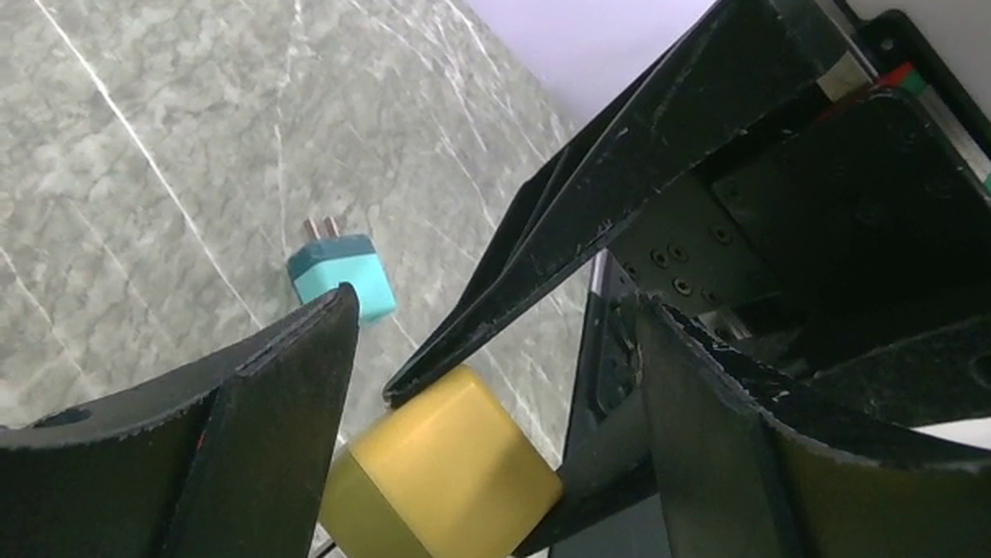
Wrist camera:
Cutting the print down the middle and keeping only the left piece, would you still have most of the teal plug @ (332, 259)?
Yes.

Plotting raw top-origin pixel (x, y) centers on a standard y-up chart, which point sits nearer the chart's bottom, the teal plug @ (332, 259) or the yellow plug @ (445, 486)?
The teal plug.

